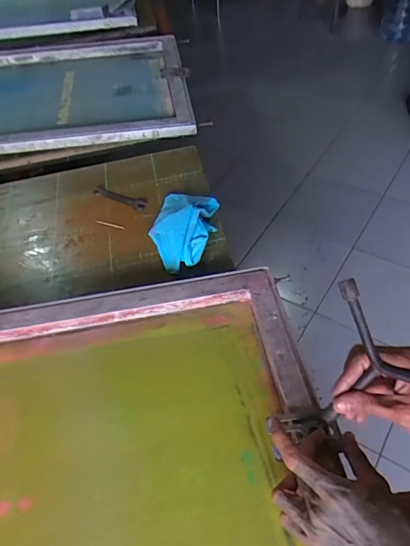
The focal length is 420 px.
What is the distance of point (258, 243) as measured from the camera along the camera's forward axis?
2039 mm

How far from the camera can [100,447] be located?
487mm

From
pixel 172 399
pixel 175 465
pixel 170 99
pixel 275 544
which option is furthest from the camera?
pixel 170 99

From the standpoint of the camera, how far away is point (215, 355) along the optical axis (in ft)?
1.885

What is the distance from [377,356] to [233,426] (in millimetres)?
201

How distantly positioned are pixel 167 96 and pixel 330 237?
4.203ft

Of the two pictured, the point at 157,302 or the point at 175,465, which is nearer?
the point at 175,465

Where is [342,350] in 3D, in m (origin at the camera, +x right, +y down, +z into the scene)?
(0.491, 0.279, 1.499)

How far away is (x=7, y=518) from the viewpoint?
454mm

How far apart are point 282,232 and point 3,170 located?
1395 mm

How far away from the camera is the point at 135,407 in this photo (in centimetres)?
51.8

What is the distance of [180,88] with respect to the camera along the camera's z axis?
102.2 centimetres

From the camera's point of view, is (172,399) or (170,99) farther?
(170,99)

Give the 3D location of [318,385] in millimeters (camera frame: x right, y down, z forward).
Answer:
(397, 394, 1472)

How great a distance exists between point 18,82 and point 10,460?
92.1 centimetres

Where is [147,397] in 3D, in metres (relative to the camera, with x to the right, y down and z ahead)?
(-0.073, 0.157, 0.529)

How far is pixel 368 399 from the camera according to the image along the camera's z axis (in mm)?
408

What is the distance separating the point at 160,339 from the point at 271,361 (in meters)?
0.158

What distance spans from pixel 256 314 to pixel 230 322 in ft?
0.133

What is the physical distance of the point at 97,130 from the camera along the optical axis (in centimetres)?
89.6

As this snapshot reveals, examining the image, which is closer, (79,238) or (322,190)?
(79,238)

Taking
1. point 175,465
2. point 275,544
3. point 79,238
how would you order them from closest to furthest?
point 275,544 → point 175,465 → point 79,238

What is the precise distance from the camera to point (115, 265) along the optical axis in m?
0.705
